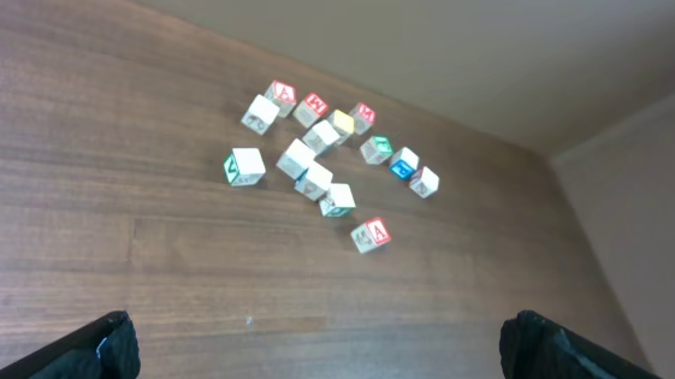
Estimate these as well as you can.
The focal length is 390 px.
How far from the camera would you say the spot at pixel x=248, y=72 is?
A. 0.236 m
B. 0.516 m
B
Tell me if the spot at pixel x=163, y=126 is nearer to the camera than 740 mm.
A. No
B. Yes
B
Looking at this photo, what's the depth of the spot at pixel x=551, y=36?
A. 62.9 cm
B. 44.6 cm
A
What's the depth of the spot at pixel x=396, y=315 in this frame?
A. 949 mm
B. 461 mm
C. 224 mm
B
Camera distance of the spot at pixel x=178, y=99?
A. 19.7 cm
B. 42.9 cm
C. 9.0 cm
B
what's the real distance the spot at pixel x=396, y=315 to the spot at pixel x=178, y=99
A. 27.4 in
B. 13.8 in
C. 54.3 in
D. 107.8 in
B
